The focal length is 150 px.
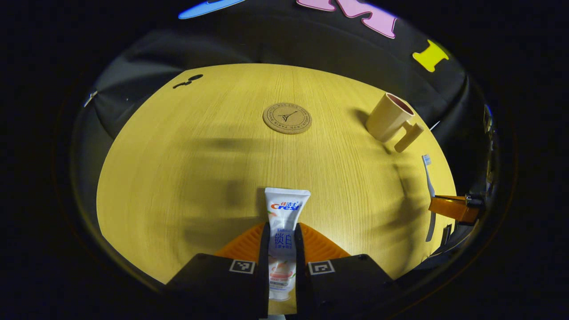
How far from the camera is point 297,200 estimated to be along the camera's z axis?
12.9 centimetres

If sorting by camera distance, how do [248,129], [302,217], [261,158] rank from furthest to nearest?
1. [248,129]
2. [261,158]
3. [302,217]

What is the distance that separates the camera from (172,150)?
17.7 cm

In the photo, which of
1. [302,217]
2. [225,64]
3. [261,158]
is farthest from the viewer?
[225,64]

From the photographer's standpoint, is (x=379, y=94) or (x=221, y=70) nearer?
(x=221, y=70)

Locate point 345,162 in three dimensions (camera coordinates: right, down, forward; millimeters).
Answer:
(97, -1, 212)

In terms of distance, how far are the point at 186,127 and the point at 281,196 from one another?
0.715 feet

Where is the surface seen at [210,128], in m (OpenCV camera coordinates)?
(-0.124, -0.066, 0.209)

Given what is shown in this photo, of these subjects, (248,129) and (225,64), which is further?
(225,64)

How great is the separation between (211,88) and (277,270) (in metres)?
0.409

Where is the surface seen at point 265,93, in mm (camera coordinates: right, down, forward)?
(-44, -181, 283)

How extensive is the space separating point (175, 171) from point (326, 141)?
24.4cm

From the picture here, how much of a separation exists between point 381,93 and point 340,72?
20.2cm

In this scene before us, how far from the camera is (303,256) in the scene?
7.9 centimetres

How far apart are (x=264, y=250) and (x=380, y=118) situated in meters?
0.308

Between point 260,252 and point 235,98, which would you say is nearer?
point 260,252

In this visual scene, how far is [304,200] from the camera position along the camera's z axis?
0.426ft

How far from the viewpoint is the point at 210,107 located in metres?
0.237

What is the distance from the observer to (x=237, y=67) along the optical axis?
1.189ft

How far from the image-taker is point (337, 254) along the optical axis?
77 mm

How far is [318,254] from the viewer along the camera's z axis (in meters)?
0.080

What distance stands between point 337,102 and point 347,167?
20.5 cm

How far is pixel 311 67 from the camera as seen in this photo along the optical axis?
423 millimetres
